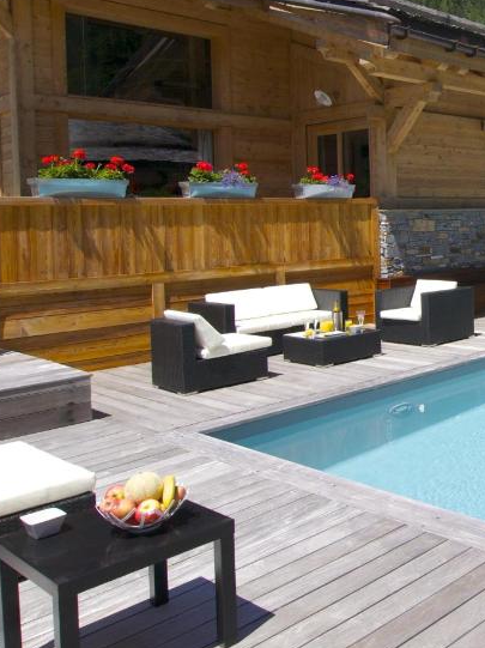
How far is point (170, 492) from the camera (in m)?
2.559
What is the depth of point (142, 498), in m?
2.510
